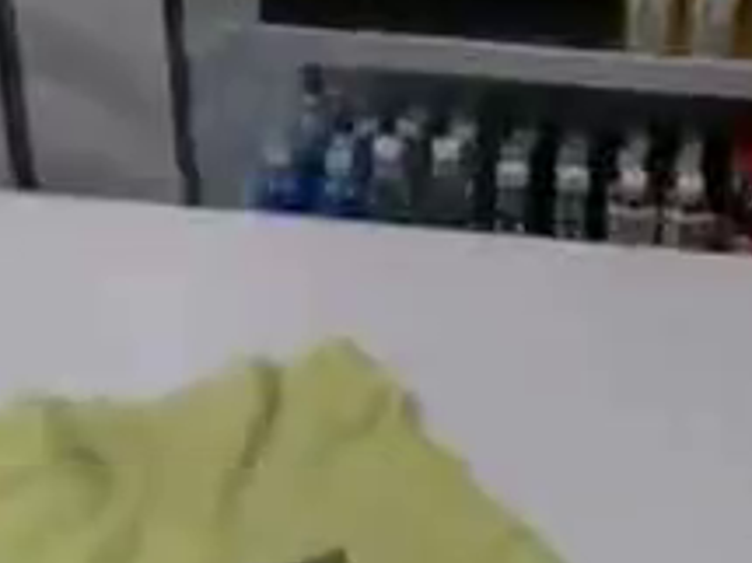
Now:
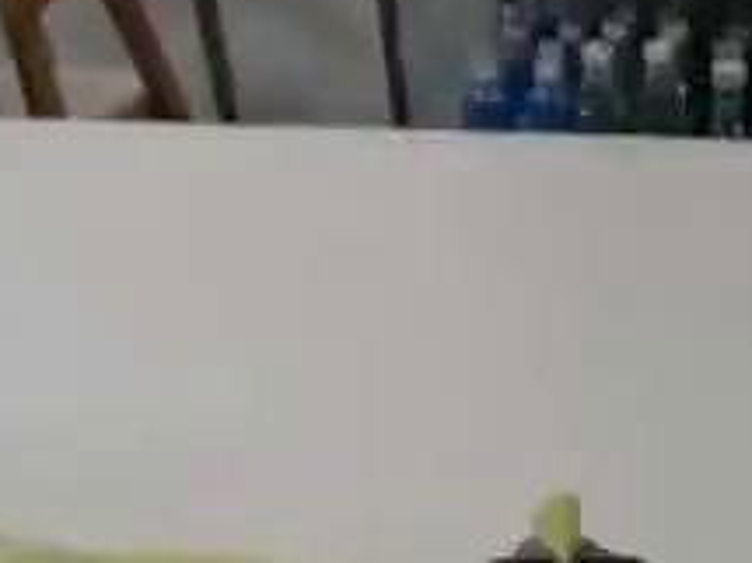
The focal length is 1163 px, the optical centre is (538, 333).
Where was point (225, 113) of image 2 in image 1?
[22, 181]
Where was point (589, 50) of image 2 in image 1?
[381, 143]
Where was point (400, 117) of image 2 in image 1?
[191, 195]
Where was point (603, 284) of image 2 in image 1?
[310, 352]
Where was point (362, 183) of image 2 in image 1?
[99, 249]
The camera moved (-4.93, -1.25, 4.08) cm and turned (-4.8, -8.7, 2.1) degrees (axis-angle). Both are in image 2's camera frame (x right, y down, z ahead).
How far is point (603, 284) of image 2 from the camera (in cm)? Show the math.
Same point in image 1: (310, 352)
Lens distortion: small
Corrected for the turn = (310, 352) rotated by (4.8, 8.7, -2.1) degrees = (488, 260)
Parallax in x = 488 - 603 = -115 px
Pixels from centre = 488 - 538 = -50 px
Depth = (focal length · move right - pixels from centre · move ahead) / parallax = (1163 · (-4.93) - (-50) · 4.08) / (-115) = (-5733.59 - (-204)) / (-115) = -5529.59 / (-115) = 48.1 cm
